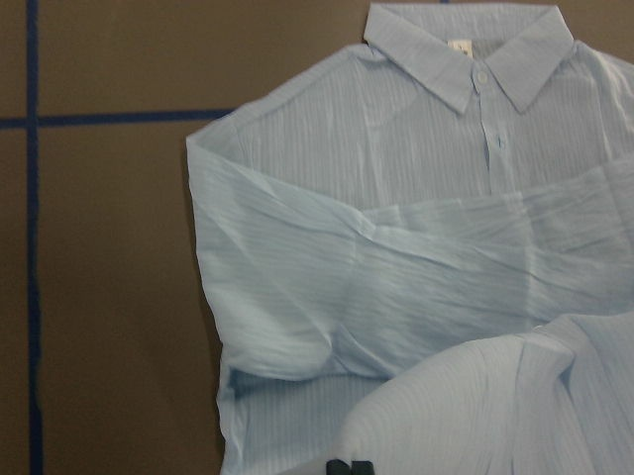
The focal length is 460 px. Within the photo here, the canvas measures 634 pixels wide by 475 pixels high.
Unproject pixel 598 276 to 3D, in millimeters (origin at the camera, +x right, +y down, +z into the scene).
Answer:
(272, 35, 444)

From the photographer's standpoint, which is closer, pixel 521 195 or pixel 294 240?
pixel 294 240

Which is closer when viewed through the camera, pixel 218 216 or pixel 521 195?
pixel 218 216

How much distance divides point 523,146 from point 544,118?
4.2cm

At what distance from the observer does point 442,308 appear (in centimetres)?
41.6

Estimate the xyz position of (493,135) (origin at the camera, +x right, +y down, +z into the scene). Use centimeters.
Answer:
(17.4, -10.4, 45.5)

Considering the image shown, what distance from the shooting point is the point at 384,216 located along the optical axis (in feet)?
1.399

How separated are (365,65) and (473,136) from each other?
126mm

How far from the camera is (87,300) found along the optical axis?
38.2 centimetres

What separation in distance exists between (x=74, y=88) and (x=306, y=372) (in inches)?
12.83

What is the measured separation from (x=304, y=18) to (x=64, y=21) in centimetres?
22.3

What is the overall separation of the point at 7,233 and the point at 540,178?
0.486m

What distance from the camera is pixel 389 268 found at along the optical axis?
0.417 m

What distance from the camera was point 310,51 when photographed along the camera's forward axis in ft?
1.474

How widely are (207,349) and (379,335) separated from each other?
0.488 feet

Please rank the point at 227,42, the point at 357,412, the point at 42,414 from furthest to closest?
the point at 227,42, the point at 42,414, the point at 357,412

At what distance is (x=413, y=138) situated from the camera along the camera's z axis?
1.453 feet

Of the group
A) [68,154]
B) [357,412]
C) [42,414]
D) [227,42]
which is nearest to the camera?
[357,412]

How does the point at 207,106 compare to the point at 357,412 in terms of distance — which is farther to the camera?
the point at 207,106

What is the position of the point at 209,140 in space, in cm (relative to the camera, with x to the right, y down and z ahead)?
(-9.8, -9.1, 41.7)

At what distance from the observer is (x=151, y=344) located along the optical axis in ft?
1.254

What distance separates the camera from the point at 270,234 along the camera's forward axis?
41.1 cm

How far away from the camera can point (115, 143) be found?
1.339 feet
